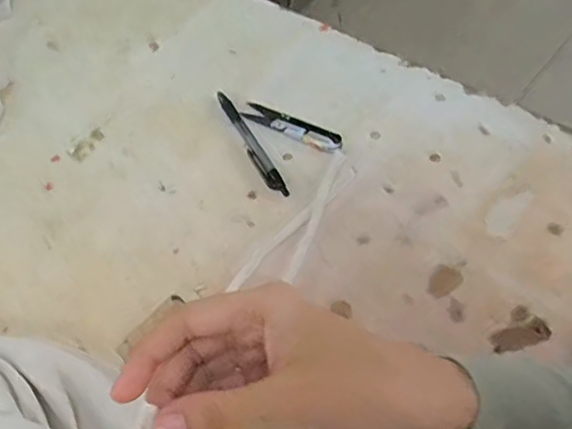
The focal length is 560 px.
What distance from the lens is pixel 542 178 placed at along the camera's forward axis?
0.493 m

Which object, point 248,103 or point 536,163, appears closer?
point 536,163

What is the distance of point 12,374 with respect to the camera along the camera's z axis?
0.364 meters

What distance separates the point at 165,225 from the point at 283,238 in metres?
0.101

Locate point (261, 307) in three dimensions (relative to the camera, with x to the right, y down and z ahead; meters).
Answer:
(-0.010, 0.039, 0.231)

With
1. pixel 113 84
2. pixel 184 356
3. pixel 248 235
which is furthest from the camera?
pixel 113 84

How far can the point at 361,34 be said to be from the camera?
1981 mm

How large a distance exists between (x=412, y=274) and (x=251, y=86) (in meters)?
0.249

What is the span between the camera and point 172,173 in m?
0.508

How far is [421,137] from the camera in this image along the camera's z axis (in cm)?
52.9

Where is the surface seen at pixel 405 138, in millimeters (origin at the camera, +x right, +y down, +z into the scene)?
(105, -67, 529)

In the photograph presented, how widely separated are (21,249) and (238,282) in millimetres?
190

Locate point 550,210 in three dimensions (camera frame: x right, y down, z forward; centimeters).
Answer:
(20.7, -0.1, 47.7)

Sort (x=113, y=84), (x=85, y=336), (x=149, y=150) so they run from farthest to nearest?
(x=113, y=84), (x=149, y=150), (x=85, y=336)

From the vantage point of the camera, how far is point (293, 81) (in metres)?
0.571

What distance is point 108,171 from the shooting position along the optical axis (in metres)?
0.507

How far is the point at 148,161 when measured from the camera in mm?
516

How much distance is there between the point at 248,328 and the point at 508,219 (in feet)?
1.012

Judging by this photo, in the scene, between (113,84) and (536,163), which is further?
(113,84)

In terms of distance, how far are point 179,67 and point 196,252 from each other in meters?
0.228

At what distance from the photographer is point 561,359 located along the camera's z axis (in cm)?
40.2

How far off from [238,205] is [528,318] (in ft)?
0.785
